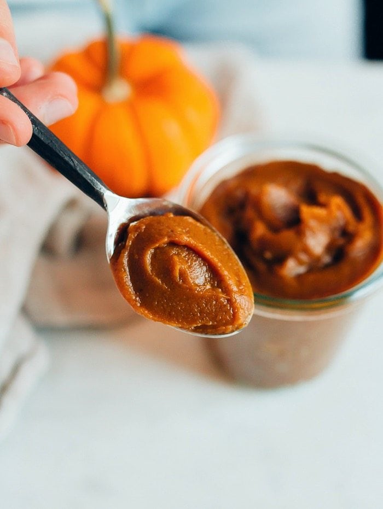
Query: Distance from camera: which is greater, the spoon bowl @ 137,212 or the orange pumpkin?
Result: That would be the orange pumpkin.
Query: What's the camera depth reading for point 86,341?
Result: Looks like 39.3 cm.
Query: Checking: how far is point 178,318 from my camera right now?
Result: 28.8 cm from the camera.
Query: Identify whichever of point 154,174 and point 373,248 lies farther from the camera.
Result: Farther: point 154,174
Query: Any idea how far the orange pumpkin @ 138,113 is from the spoon bowl @ 137,212?
Result: About 13.5 cm, straight-line.
